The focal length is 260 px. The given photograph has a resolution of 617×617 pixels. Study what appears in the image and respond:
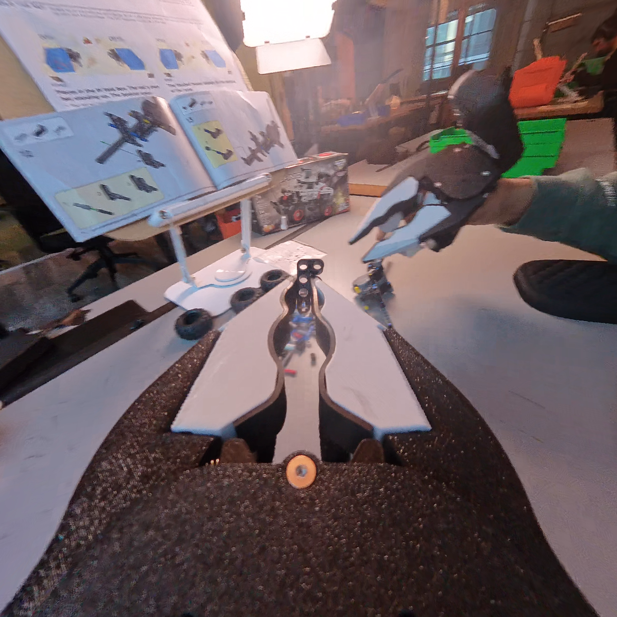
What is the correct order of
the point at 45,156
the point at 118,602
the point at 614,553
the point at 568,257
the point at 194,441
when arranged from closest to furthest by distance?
1. the point at 118,602
2. the point at 194,441
3. the point at 614,553
4. the point at 45,156
5. the point at 568,257

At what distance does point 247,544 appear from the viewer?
0.043 m

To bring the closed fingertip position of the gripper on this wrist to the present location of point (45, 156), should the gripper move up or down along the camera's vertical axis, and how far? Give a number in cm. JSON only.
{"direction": "up", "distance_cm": 15.1}

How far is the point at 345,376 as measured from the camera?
3.09 inches

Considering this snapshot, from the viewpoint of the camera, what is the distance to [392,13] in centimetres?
383.9

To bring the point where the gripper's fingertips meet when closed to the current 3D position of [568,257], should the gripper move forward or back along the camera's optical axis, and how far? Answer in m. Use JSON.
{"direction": "forward", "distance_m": 0.270}

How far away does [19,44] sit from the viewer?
27.0 centimetres

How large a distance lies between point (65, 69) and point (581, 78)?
4.239 metres

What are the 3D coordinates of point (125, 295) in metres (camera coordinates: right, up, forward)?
(-0.369, 0.026, 0.521)

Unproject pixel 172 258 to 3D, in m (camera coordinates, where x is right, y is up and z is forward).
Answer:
(-1.070, 0.391, 2.041)

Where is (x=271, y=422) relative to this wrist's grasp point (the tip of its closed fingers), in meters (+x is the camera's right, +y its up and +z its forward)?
(-0.010, -0.046, -0.082)

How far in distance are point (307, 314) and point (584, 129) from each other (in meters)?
1.454

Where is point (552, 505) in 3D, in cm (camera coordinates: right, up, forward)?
(17.8, -14.4, 18.9)

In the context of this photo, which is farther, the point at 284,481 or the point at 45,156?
the point at 45,156

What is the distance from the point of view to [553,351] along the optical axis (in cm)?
29.0

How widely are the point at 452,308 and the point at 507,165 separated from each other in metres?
0.178

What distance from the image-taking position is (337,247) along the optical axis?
1.857ft

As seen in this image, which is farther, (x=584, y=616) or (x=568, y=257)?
(x=568, y=257)

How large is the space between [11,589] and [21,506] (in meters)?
0.066

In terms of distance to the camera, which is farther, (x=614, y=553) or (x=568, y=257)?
(x=568, y=257)

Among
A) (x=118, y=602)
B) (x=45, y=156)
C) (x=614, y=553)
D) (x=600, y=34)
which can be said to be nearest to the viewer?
(x=118, y=602)

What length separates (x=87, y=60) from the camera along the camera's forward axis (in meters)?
0.306

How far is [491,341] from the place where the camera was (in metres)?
0.312

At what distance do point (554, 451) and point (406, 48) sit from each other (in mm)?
5844

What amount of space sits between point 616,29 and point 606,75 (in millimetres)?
946

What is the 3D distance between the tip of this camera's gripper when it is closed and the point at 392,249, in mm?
180

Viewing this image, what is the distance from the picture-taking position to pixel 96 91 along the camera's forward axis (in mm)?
309
